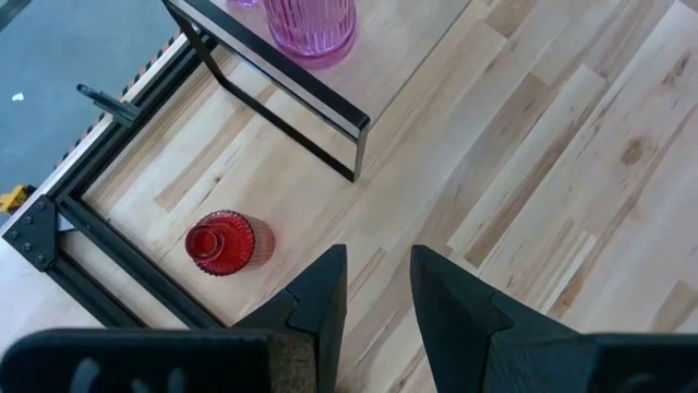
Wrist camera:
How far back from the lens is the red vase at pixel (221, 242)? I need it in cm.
28.4 cm.
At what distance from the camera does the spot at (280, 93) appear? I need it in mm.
423 mm.
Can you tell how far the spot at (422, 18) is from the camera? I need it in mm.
276 mm.
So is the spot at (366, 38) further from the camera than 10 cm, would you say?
Yes.
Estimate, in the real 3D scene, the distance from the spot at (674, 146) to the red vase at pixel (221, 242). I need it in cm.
51.1 cm.
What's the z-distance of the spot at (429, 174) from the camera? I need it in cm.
40.8 cm.
